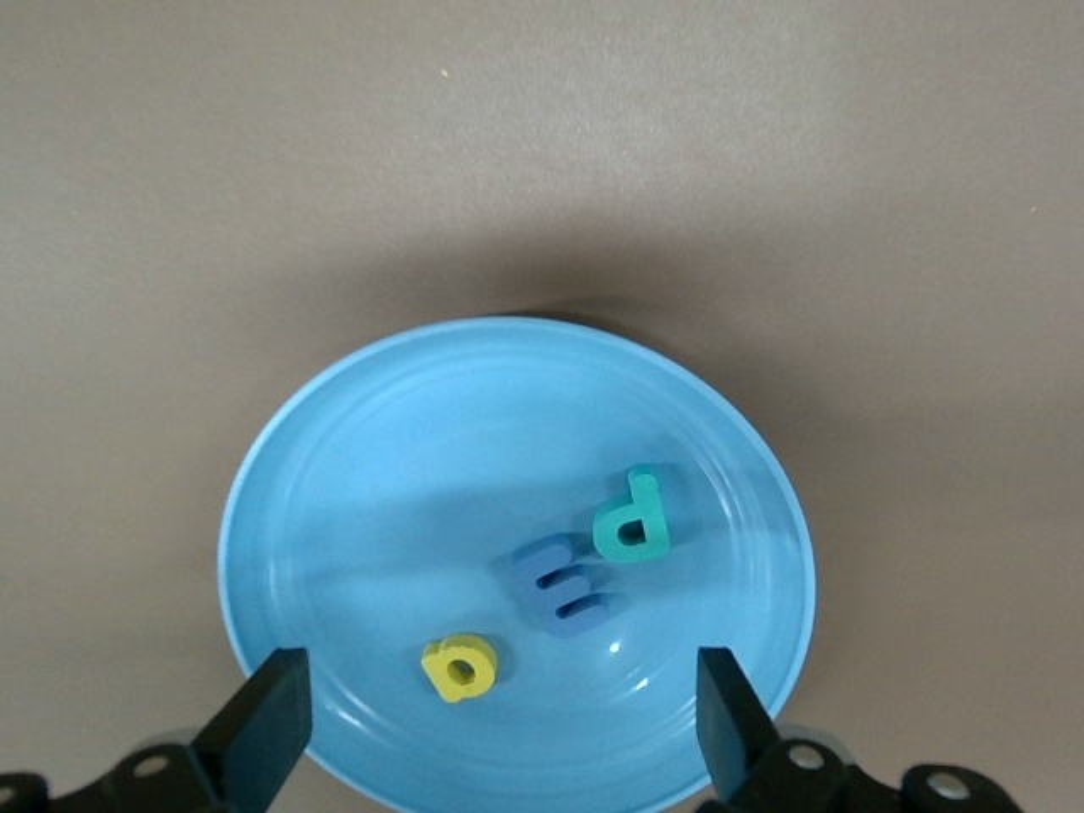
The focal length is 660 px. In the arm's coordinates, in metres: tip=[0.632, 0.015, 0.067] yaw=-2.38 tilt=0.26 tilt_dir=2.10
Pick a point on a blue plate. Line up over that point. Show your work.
Blue plate: pixel (453, 444)
Where the gripper would land: (528, 528)
Offset right in the picture ≈ -0.024 m
Offset up in the picture ≈ 0.031 m
Picture right, in the arm's axes = (cos(yaw), sin(yaw)) = (cos(-2.38), sin(-2.38)) = (-0.724, -0.690)
Picture up, in the arm's axes = (-sin(yaw), cos(yaw)) = (0.690, -0.724)
Move = offset right × picture right + offset up × picture up = -0.024 × (-0.724, -0.690) + 0.031 × (0.690, -0.724) = (0.039, -0.006) m
New position = tip + move = (0.632, 0.015) + (0.039, -0.006) = (0.671, 0.009) m
Distance to move = √(0.039² + (-0.006)²) = 0.039 m
Lined up before moving (within 0.02 m)? 0.039 ≥ 0.02, so no
